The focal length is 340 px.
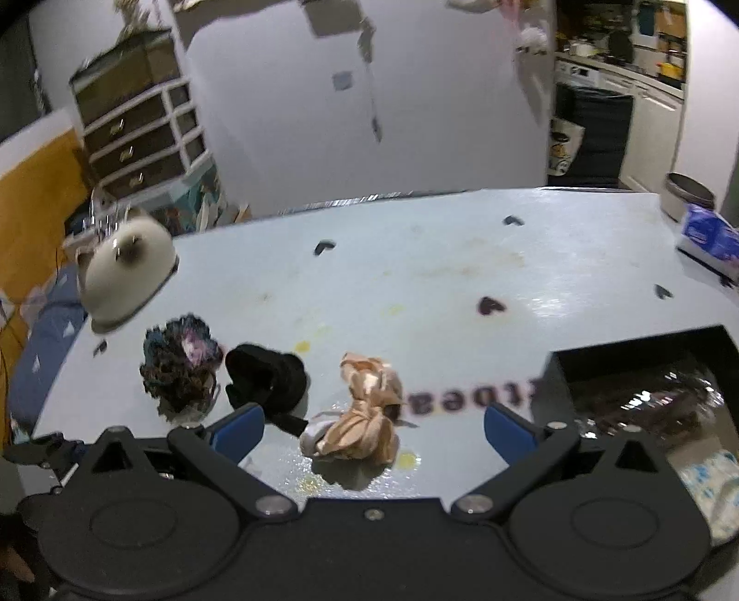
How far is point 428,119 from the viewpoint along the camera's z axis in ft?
3.024

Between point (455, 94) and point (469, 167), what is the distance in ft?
0.841

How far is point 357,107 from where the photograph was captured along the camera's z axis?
0.895 meters

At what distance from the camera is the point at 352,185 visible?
108.2 cm

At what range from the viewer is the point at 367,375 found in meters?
0.256

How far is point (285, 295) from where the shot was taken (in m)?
0.382

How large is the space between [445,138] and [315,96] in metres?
0.428

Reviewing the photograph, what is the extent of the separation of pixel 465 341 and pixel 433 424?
0.087 meters

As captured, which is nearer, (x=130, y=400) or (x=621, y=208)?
(x=130, y=400)

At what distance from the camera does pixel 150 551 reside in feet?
0.120

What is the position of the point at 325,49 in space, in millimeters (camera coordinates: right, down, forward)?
(-147, -780, 752)

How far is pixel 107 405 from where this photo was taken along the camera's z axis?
299 mm

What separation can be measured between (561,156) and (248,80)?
109.3 cm

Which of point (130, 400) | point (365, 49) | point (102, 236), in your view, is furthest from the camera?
point (365, 49)

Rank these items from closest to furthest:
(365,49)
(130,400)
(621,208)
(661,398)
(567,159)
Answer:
(661,398)
(130,400)
(621,208)
(365,49)
(567,159)

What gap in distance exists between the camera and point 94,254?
13.60 inches

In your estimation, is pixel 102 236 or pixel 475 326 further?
pixel 102 236

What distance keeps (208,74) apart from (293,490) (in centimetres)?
112.5

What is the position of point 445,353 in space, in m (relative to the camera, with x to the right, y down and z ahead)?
(0.060, 0.029, 0.300)

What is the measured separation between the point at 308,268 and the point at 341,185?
2.537 ft

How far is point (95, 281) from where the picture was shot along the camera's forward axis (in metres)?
0.346

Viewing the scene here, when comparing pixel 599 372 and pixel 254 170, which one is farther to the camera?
pixel 254 170

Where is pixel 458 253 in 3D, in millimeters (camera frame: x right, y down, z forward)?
(96, -80, 393)
